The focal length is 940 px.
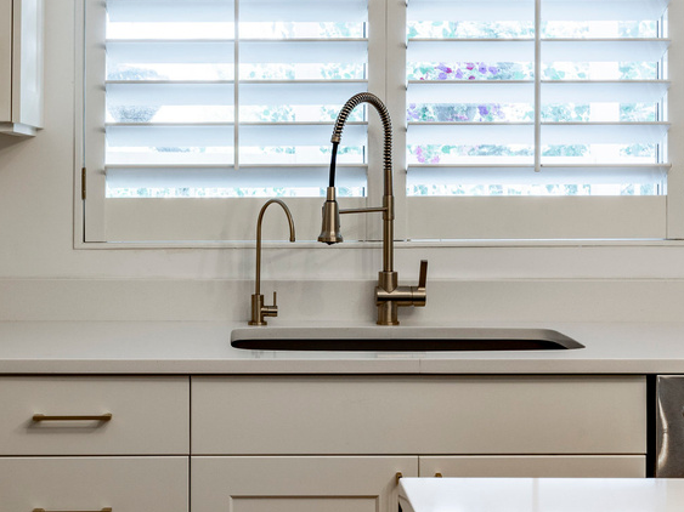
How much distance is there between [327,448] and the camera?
5.68ft

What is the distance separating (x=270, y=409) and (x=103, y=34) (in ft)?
3.58

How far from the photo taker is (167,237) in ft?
7.57

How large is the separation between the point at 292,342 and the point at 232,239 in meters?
0.29

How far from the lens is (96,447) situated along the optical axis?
5.61 feet

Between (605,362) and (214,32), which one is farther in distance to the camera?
(214,32)

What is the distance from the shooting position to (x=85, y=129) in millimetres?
2296

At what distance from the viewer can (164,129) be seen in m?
2.27

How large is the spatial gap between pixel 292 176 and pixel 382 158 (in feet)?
0.75

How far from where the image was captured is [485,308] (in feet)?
7.65

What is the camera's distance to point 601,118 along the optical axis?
7.70ft

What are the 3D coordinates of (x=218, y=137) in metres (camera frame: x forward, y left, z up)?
(2.29, 0.30, 0.29)

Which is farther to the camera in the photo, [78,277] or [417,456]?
[78,277]

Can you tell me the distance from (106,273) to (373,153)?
72 cm

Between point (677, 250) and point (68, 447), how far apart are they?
1.53 m

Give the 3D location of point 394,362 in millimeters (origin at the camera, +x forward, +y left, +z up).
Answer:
(1727, -95, -194)

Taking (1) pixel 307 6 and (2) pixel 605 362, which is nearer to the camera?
(2) pixel 605 362

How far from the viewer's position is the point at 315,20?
2.30 metres

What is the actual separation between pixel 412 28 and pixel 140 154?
74cm

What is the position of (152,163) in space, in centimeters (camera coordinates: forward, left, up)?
(228, 46, 23)

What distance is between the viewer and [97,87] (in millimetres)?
2287
